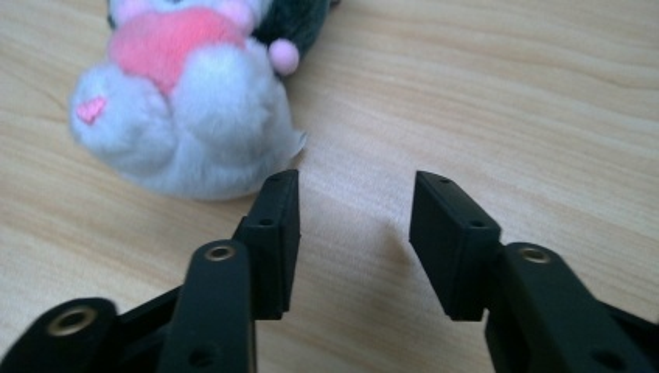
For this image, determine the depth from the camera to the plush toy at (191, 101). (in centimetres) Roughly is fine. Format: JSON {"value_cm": 7}
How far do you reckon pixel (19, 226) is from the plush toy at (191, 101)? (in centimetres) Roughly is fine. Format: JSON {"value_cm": 9}
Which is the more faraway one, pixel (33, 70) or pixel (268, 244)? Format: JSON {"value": "pixel (33, 70)"}
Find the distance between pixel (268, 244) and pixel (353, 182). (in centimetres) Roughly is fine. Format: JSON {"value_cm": 6}
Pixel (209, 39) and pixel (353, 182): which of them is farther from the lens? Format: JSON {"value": "pixel (353, 182)"}
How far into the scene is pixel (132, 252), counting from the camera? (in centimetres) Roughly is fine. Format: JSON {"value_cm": 11}
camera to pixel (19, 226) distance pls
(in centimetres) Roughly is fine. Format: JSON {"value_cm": 11}
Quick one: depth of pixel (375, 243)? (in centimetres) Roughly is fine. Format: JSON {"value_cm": 12}
